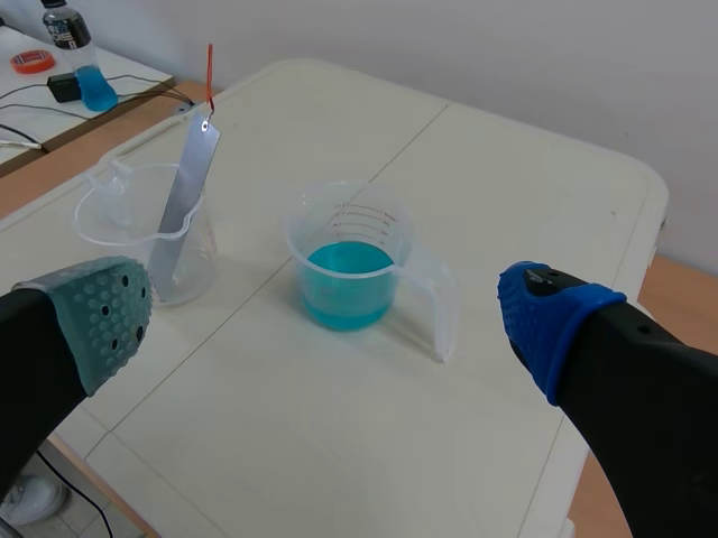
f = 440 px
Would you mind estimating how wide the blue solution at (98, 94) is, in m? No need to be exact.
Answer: 0.06m
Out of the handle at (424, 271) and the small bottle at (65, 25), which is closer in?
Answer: the handle
